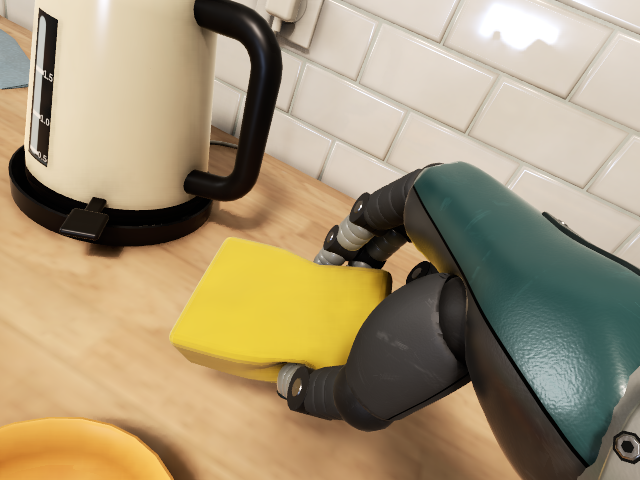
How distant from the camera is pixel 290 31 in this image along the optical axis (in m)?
0.50

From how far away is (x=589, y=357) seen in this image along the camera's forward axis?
0.213 feet

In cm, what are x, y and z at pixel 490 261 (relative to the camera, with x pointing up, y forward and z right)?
(-0.5, 8.9, 3.8)

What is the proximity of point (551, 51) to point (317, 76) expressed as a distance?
0.27m

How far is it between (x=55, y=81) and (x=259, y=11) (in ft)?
1.00

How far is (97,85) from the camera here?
0.918 feet

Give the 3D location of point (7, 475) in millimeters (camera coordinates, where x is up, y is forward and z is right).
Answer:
(-108, 181, -144)

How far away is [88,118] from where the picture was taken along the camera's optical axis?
0.29 meters

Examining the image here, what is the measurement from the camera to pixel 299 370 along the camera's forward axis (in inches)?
6.15

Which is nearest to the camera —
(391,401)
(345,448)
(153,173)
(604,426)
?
(604,426)

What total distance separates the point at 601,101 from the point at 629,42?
0.188 ft

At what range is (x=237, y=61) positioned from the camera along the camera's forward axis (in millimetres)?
552

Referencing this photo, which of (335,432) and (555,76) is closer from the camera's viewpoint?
(335,432)

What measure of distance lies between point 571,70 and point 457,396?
359 mm

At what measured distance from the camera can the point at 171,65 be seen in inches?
11.47

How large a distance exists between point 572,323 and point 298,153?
534 millimetres

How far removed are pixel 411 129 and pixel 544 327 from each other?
0.47 meters

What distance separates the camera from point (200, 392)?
0.27m

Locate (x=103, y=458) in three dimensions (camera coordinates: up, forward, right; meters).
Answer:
(-0.107, 0.194, -0.106)

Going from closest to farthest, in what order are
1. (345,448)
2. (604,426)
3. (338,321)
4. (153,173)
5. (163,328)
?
(604,426) < (338,321) < (345,448) < (163,328) < (153,173)

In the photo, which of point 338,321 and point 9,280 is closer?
point 338,321

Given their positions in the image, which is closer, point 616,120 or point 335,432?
point 335,432

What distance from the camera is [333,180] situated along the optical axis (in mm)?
577
